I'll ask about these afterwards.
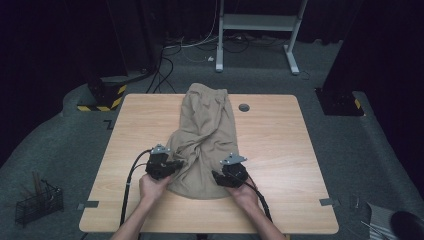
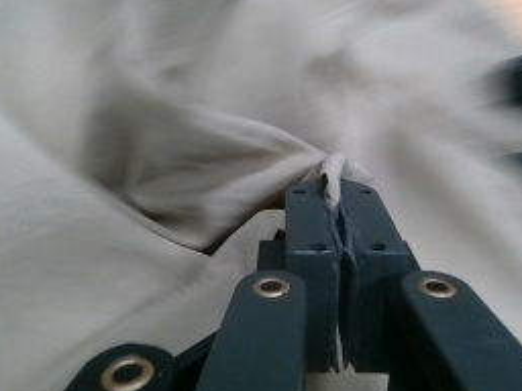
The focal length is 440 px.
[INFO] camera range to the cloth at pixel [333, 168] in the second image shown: 14 centimetres.
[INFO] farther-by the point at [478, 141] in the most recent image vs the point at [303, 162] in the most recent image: 3 centimetres.
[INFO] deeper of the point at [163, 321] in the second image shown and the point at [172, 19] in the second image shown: The point at [172, 19] in the second image shown.
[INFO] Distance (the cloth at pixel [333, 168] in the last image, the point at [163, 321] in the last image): 7 centimetres.
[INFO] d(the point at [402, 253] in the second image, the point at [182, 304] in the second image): 6 centimetres.
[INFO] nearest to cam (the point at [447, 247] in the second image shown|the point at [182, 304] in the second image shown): The point at [182, 304] in the second image shown.
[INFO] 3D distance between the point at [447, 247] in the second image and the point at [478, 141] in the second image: 6 centimetres.
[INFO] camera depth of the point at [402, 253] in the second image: 8 centimetres.
